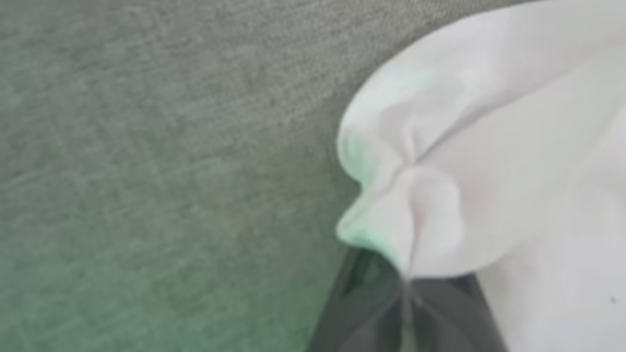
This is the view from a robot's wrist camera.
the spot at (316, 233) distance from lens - 122 millimeters.
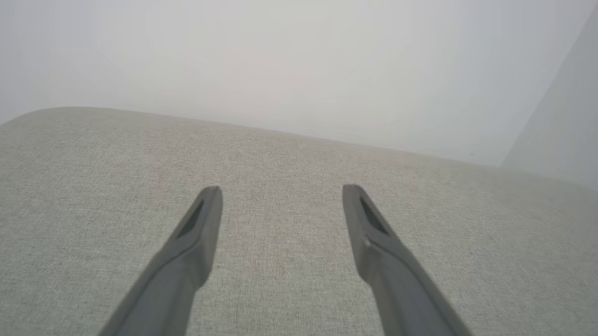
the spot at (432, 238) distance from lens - 315 millimeters.
